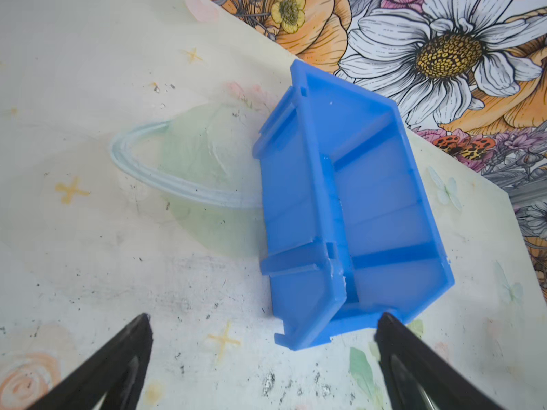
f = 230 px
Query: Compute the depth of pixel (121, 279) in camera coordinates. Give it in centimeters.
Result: Estimated at 19.4 centimeters.
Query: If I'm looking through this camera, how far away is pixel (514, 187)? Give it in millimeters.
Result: Looks like 704 millimeters.
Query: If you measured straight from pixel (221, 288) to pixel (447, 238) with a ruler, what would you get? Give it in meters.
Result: roughly 0.453 meters
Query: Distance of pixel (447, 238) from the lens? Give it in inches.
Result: Maybe 18.2 inches.
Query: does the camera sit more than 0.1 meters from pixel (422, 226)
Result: yes
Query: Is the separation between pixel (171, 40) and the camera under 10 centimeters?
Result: no
